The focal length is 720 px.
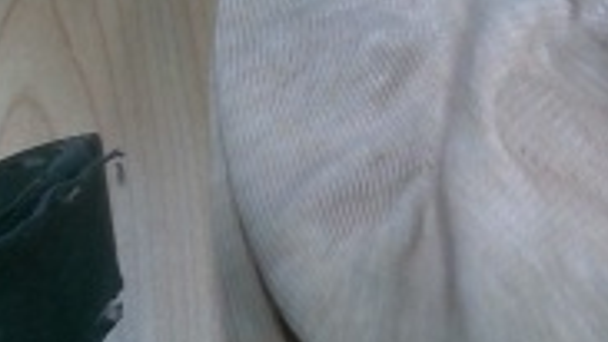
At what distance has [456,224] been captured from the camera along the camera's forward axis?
9.4 centimetres

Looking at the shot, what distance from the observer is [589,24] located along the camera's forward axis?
86mm

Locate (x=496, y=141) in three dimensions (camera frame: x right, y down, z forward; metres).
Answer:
(0.026, -0.004, 0.095)

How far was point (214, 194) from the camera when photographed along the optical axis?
0.129m

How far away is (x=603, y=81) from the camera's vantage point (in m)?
0.088

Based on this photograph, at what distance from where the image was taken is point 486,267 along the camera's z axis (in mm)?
91

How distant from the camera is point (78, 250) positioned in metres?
0.082

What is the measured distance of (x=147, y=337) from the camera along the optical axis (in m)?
0.123

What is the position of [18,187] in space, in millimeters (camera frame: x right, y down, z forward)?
(-28, 1, 76)

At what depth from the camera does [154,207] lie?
13.1 centimetres

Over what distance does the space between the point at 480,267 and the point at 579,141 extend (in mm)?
21

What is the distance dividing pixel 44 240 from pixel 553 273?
0.192ft

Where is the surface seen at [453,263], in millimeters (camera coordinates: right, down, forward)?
(20, 12, 94)

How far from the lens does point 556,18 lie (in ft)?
0.299

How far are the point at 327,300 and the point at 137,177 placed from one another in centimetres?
4.8
